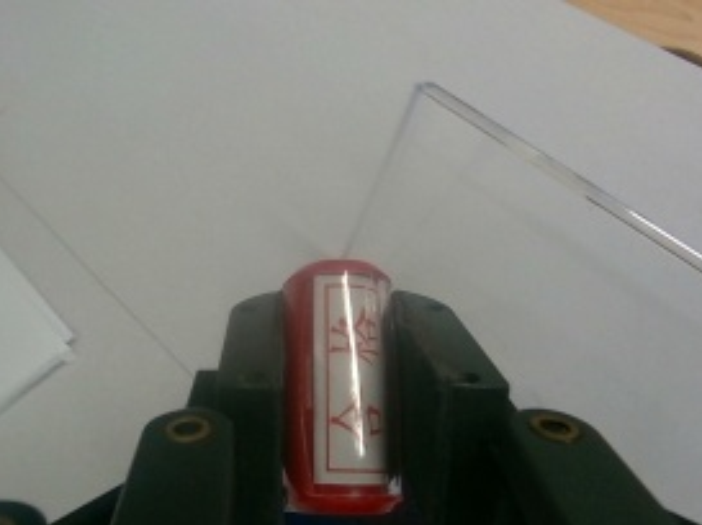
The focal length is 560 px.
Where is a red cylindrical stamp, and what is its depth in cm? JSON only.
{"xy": [343, 482], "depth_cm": 8.4}
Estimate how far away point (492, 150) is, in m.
0.266
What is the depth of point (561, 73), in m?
0.290
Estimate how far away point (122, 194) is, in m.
0.262
